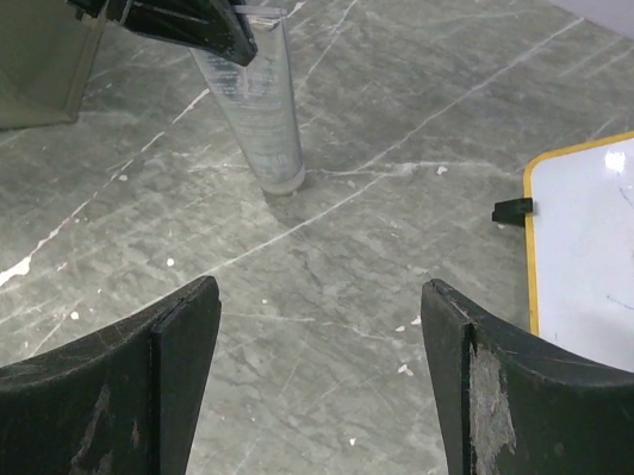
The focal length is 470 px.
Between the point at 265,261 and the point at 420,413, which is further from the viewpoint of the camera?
the point at 265,261

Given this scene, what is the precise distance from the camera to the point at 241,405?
0.378 m

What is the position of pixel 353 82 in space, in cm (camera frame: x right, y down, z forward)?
(3.9, -16.5, 49.4)

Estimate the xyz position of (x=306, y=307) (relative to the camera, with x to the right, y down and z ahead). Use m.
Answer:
(-0.008, 0.060, 0.403)

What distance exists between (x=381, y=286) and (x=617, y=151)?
21.5 cm

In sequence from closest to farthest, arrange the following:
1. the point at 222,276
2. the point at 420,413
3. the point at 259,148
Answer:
the point at 420,413 → the point at 259,148 → the point at 222,276

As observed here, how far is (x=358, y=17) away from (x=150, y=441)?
533 millimetres

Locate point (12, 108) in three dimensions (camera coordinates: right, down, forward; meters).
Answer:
(-0.318, -0.134, 0.496)

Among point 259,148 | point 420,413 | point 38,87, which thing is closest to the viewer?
point 420,413

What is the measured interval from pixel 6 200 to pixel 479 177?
1.550 ft

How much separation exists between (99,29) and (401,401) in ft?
1.779

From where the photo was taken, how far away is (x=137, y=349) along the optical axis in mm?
89

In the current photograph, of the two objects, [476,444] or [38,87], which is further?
[38,87]

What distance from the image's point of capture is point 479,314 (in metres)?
0.109

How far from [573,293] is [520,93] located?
228 millimetres

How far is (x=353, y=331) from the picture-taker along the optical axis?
0.390m

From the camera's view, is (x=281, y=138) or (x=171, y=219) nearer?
(x=281, y=138)

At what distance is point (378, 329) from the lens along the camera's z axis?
38.8cm

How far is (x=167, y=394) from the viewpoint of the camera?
3.98 inches

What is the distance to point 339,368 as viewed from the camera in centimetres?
38.0

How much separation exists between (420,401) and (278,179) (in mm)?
222

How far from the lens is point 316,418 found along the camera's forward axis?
36.7 cm

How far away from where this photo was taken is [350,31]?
524 millimetres
